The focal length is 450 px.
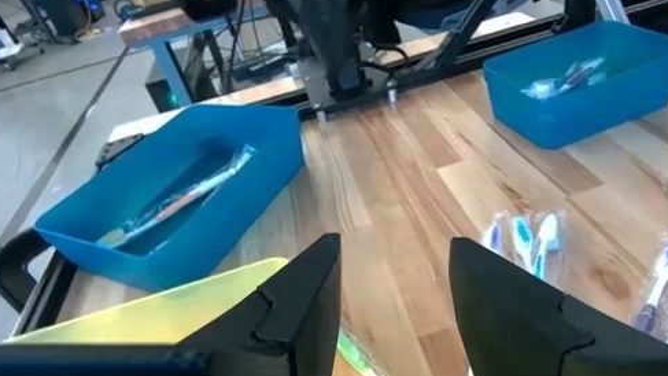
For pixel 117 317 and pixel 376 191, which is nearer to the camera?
pixel 117 317

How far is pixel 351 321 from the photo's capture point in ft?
1.16

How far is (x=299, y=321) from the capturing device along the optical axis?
66 mm

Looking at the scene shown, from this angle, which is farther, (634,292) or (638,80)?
(638,80)

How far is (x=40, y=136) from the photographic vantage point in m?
3.25

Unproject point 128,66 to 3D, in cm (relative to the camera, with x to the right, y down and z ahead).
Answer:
(-190.0, -112.5, 418.0)

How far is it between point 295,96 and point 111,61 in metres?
4.46

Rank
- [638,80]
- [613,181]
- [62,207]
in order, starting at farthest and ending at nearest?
[62,207] > [638,80] > [613,181]

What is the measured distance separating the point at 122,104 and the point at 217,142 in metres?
3.17

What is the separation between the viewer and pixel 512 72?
529mm

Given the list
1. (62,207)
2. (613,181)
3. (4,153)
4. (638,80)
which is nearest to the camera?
(613,181)

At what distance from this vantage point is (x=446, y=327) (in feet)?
1.08

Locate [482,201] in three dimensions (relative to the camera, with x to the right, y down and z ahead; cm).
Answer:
(14.6, 1.3, 43.0)

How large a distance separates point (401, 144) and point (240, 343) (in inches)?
19.81

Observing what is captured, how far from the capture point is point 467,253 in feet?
0.31

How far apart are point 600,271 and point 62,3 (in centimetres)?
625.4

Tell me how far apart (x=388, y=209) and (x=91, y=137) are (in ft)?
10.11

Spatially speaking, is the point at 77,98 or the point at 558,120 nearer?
the point at 558,120

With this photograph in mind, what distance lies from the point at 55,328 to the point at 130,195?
23.4cm

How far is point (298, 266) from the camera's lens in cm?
8.7

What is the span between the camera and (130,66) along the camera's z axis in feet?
13.65

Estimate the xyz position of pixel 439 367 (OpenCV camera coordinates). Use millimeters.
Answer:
(74, 125, 305)

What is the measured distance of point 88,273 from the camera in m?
0.48
